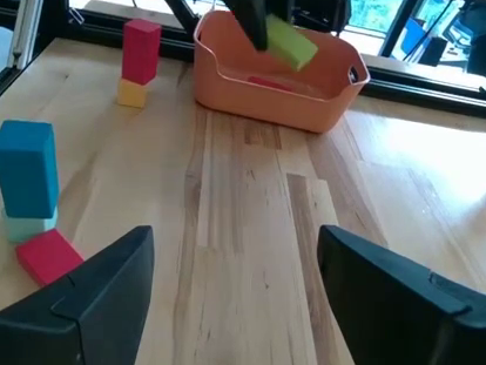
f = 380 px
Would the blue block @ (24, 150) be in the half of this photo touching the neighbouring image if the neighbour went on the right?
no
If this image were a map with north pointing up, which of the blue block @ (24, 150) or the teal block @ (24, 228) would lie further north?
the blue block
